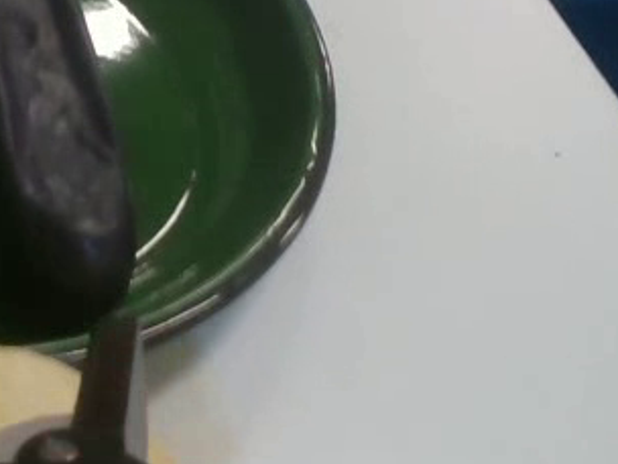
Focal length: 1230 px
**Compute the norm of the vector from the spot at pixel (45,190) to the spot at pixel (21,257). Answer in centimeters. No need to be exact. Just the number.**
2

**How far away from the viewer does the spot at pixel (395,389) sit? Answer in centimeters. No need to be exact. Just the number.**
35

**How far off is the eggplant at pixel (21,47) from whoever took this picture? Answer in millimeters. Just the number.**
331

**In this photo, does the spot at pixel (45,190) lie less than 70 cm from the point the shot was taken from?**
Yes

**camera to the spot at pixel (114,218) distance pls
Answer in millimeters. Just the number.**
304

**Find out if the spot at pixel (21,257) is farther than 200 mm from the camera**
Yes

